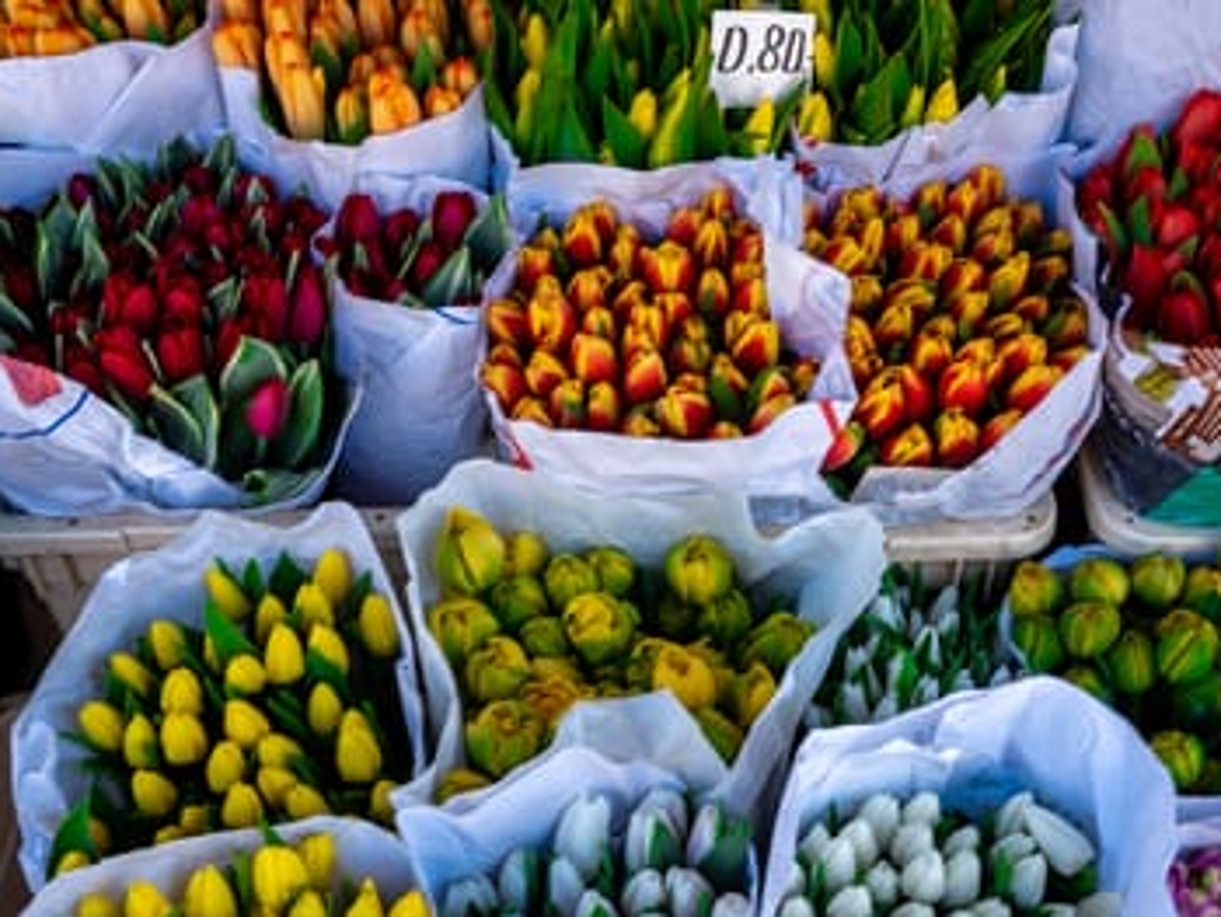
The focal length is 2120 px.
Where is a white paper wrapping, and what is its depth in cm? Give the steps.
Pixel: (647, 531)
Edge pixels: (406, 590), (859, 611)
Span in pixels = √((859 - 406)² + (611 - 590)²) = 453 px
True span ≈ 33.1 cm
Distance from the camera = focal length · true span / span in pixels = 2120 · 33.1 / 453 = 154.9 cm
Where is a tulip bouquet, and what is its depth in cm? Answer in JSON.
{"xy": [162, 308], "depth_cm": 156.1}
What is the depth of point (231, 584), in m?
1.488
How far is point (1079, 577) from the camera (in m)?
1.579
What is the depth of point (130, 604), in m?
1.501
